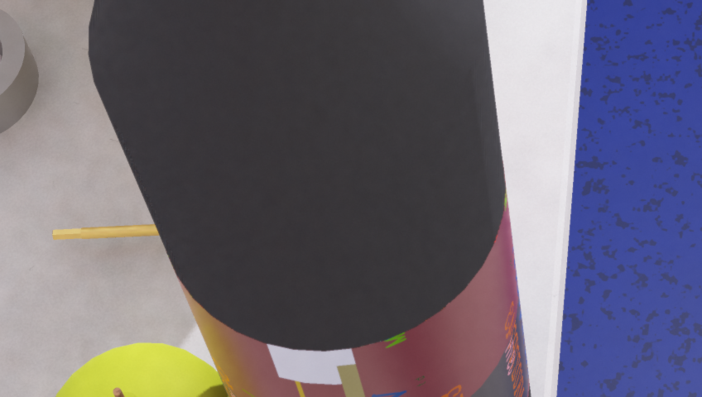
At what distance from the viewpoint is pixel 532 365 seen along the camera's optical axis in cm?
65.0

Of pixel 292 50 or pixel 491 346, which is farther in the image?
pixel 491 346

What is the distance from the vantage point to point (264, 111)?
41.2 centimetres

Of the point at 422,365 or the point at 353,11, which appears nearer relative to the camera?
the point at 353,11

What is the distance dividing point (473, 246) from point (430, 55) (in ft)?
0.24

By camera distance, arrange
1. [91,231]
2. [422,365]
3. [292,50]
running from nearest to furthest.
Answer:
[292,50], [422,365], [91,231]

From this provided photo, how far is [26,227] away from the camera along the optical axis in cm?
70.1

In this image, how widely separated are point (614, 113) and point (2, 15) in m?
0.90

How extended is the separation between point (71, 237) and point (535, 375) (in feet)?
0.54

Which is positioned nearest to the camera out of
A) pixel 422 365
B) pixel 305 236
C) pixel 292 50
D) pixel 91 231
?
pixel 292 50

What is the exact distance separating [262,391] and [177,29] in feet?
0.47

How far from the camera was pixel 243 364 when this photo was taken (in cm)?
51.3

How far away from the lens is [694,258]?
1.49 meters

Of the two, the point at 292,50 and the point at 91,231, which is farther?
the point at 91,231

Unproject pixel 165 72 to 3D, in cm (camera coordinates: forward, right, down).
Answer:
(41.7, -3.8, -2.6)

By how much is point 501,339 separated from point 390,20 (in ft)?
0.49

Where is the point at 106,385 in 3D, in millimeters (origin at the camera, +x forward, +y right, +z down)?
(602, -73, 56)

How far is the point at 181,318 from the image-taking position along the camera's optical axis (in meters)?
0.68

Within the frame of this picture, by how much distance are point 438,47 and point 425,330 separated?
95mm

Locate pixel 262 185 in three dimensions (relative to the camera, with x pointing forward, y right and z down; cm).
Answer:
(42.2, -1.8, -0.3)

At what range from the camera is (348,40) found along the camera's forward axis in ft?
1.34

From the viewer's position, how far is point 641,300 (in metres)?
1.48

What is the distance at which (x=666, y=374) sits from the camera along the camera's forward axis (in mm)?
1447
